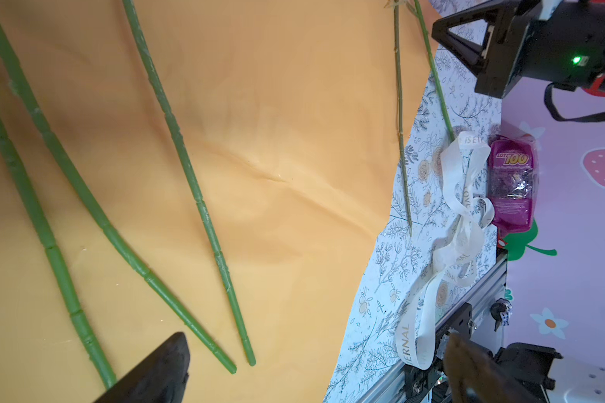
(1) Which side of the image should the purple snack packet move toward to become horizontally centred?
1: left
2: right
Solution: 1
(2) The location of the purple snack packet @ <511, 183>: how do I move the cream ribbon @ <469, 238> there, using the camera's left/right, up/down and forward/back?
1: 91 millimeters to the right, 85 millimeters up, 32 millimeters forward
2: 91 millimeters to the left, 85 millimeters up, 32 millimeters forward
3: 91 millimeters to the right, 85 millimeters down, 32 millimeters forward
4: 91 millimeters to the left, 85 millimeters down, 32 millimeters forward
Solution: 1
